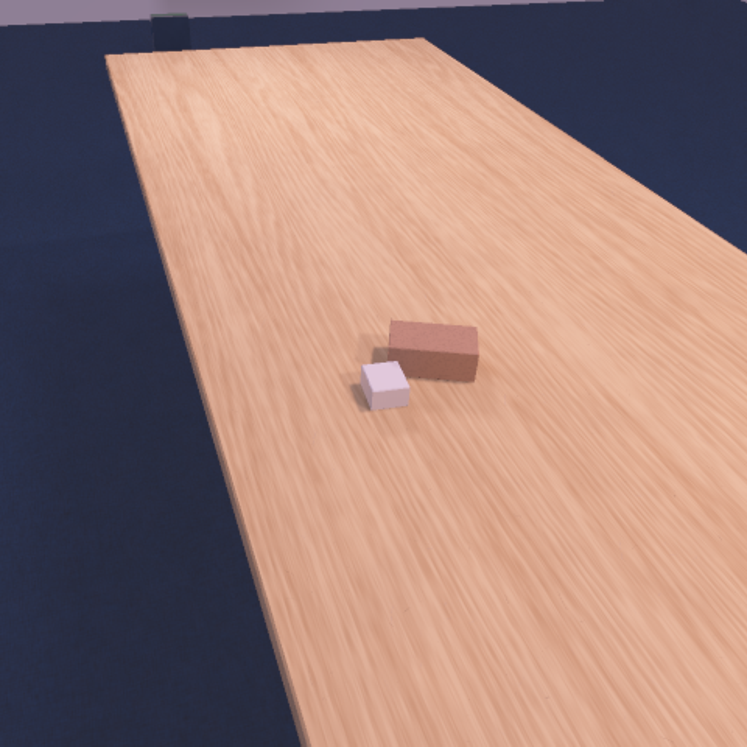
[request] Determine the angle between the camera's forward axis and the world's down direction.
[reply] 52°
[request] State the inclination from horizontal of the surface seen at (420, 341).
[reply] 1°
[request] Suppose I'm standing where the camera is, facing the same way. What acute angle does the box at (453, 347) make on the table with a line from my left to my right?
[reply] 4°
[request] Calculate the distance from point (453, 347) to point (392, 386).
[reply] 8 cm
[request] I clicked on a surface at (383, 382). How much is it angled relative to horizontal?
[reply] 2°
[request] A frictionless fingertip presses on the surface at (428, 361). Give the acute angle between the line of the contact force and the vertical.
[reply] 90°
